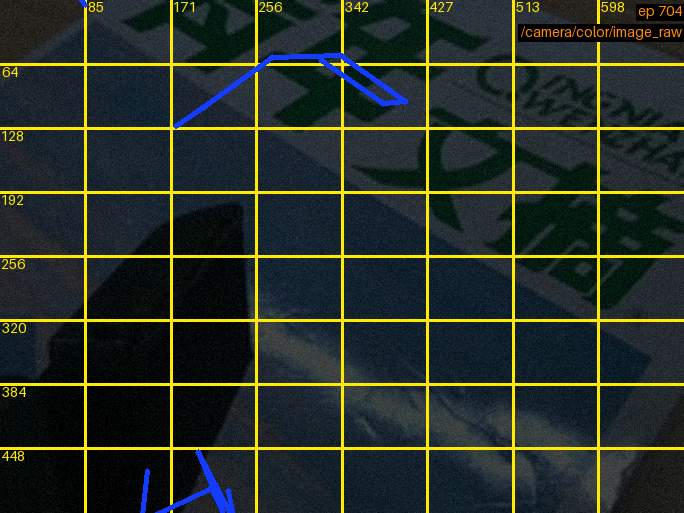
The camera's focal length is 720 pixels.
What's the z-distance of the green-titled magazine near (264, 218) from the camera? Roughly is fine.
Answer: about 161 mm
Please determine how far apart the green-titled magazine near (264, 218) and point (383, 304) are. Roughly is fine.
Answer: about 35 mm
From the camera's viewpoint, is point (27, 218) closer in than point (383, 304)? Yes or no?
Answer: no
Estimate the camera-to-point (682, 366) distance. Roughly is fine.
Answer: about 126 mm
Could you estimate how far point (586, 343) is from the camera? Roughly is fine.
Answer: about 132 mm
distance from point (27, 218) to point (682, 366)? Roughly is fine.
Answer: about 144 mm
